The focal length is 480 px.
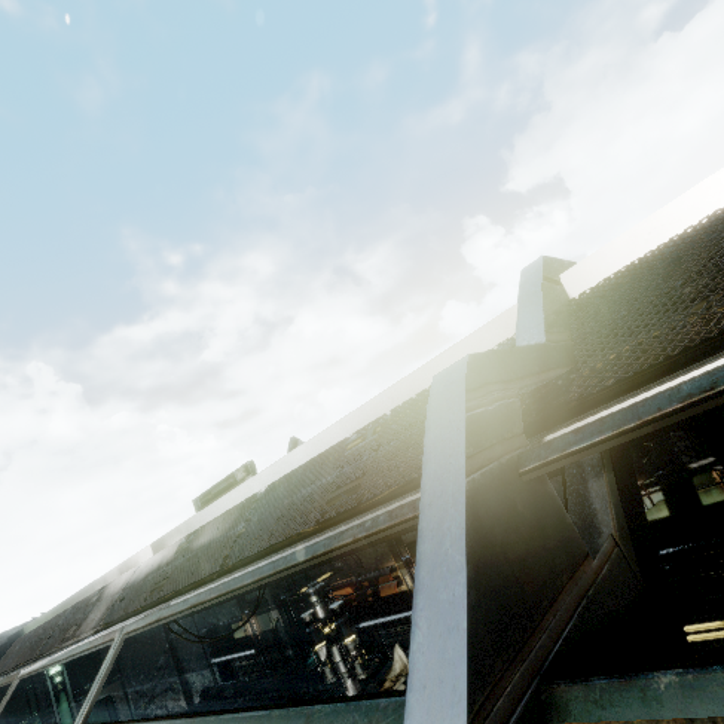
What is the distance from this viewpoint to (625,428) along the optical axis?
1.38 metres

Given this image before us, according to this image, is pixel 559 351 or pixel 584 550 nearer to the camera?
pixel 584 550

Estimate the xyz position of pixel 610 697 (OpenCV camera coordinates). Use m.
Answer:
(0.54, 0.73, 1.03)

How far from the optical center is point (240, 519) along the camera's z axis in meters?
5.20

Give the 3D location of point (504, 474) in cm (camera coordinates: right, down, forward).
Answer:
(46, 37, 153)

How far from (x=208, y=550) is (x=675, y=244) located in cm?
513

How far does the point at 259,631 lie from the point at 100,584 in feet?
24.3

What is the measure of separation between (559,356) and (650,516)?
694cm

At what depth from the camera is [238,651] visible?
15984mm

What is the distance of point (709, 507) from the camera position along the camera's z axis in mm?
7304

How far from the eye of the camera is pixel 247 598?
15179 millimetres

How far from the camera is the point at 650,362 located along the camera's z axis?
220 centimetres

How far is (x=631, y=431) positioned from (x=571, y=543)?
48 cm

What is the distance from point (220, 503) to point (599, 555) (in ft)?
18.0

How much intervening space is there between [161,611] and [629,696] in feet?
10.9

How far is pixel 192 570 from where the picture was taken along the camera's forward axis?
5236 mm

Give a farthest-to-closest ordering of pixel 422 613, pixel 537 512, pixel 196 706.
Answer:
1. pixel 196 706
2. pixel 537 512
3. pixel 422 613

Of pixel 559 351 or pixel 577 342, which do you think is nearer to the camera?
pixel 559 351

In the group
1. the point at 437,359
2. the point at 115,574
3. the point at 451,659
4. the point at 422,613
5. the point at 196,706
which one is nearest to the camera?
the point at 451,659

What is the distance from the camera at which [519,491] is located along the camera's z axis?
1540 mm

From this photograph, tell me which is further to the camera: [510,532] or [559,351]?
[559,351]

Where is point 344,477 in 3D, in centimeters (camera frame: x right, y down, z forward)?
(-15, 96, 389)

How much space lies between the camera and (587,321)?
2804 mm
